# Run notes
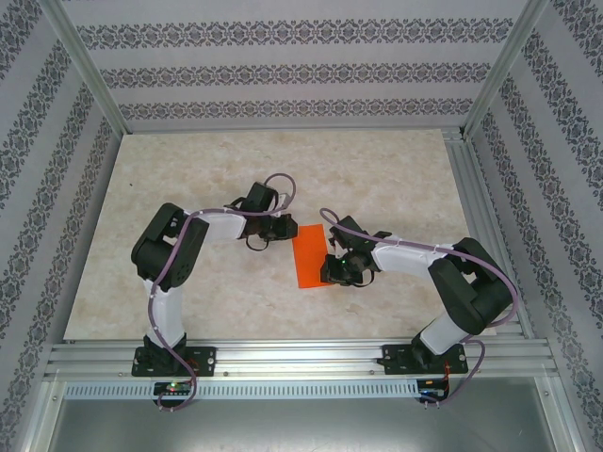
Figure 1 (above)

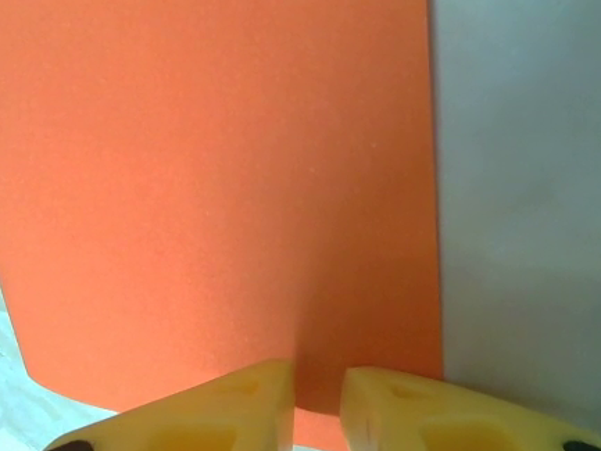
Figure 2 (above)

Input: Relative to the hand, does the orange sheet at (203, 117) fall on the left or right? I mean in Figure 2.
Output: Left
